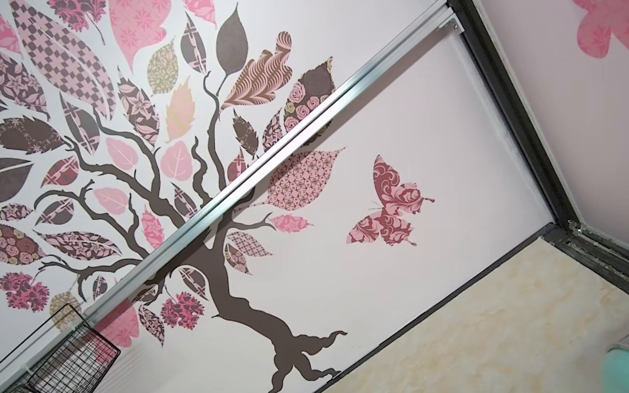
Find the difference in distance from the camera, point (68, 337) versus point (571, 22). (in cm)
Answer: 30.8
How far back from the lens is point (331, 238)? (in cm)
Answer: 69.7
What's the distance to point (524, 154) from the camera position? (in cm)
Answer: 61.4
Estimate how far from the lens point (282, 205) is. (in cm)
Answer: 68.1
